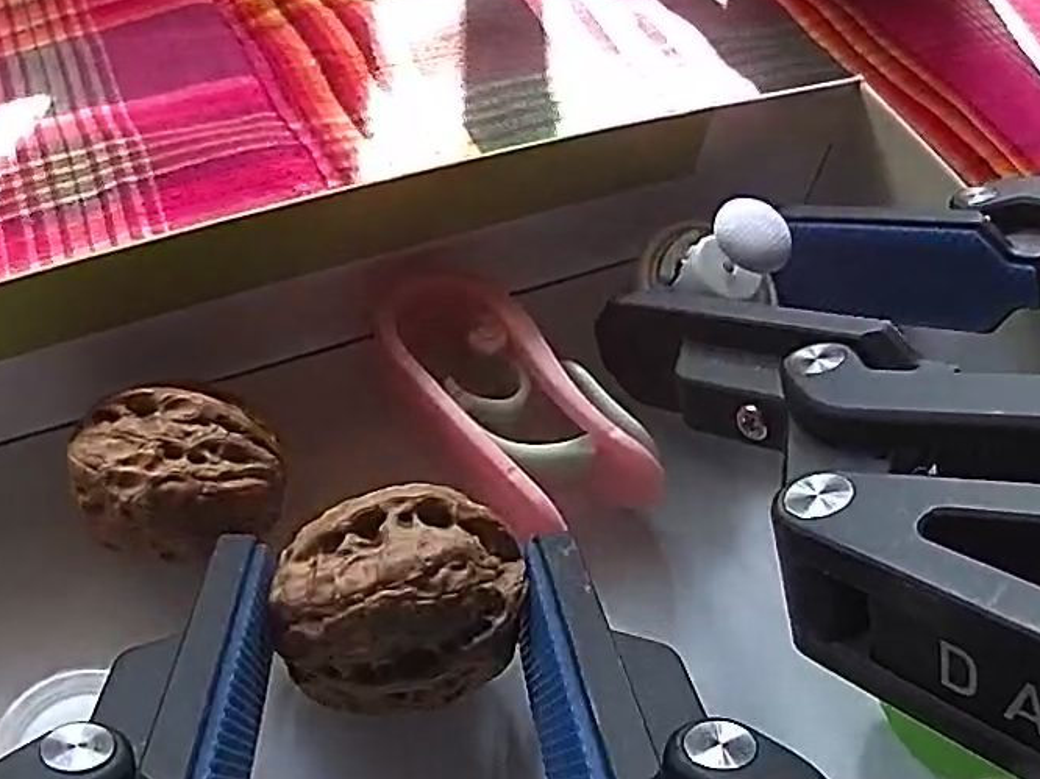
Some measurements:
Is the dark brown walnut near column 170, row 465 too big across to fit between gripper fingers set to 1.5 centimeters? Reply YES or NO. -> YES
Which side of the image would the pink clip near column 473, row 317 move toward on its way to the dark brown walnut, the left or the right? -> Left
Starting at the dark brown walnut in the picture, would you move down or up to reach the pink clip? -> Up
